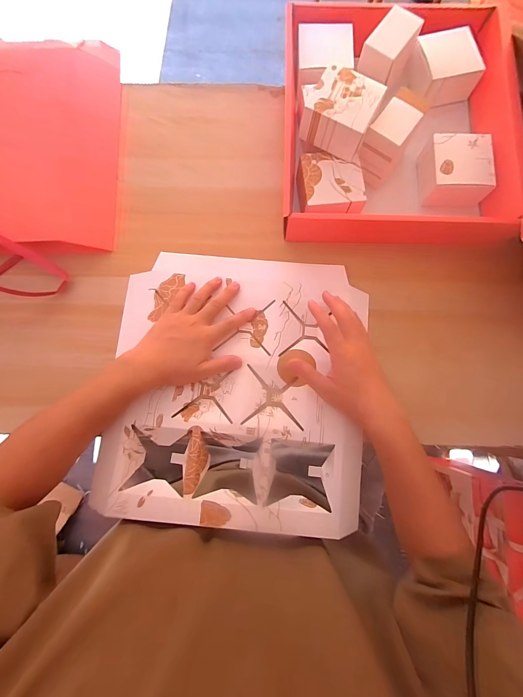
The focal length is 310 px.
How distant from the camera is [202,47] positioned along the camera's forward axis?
4.731 ft

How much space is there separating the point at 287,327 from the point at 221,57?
166.5 cm

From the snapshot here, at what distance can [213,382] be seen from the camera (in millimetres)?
455

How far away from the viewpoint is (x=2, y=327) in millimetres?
479

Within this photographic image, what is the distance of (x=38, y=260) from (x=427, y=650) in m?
0.663

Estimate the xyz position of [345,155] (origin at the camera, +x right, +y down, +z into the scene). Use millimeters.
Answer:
(119, -274, 438)

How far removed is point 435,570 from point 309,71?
707 millimetres

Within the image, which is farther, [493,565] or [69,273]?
[493,565]

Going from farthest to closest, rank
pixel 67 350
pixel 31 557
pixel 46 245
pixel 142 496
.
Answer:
pixel 67 350 → pixel 46 245 → pixel 142 496 → pixel 31 557

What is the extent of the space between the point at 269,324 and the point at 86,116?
510 millimetres

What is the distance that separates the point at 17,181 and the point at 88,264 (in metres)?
0.228

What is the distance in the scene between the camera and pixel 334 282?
18.14 inches

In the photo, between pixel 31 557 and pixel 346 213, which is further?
pixel 346 213

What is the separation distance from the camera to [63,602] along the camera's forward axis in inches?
10.85

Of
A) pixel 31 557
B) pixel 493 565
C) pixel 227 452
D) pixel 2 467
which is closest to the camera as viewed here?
pixel 31 557

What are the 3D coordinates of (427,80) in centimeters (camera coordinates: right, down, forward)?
(25.8, -41.7, 48.0)

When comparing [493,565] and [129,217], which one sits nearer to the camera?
[129,217]

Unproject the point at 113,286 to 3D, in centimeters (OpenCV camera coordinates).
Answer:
(-24.8, -10.4, 51.6)

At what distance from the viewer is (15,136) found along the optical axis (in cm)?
52.0

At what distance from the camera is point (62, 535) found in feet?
3.482

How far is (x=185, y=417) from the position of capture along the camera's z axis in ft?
1.431

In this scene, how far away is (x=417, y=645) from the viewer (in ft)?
0.946

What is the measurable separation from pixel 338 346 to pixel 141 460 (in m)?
0.323
